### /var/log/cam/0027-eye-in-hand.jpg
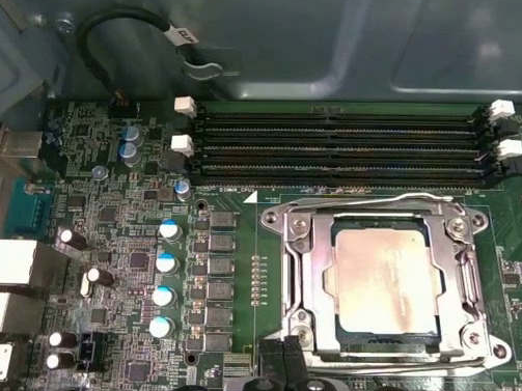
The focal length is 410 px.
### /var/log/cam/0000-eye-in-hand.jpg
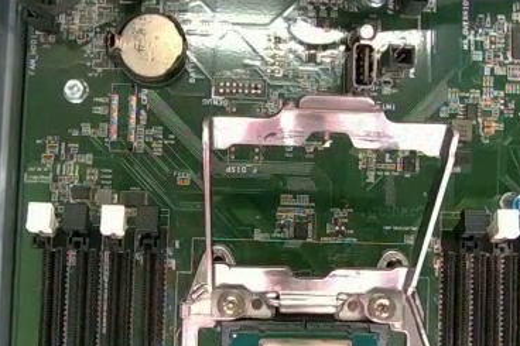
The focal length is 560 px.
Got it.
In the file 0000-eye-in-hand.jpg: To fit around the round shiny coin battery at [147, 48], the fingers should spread 2 cm.
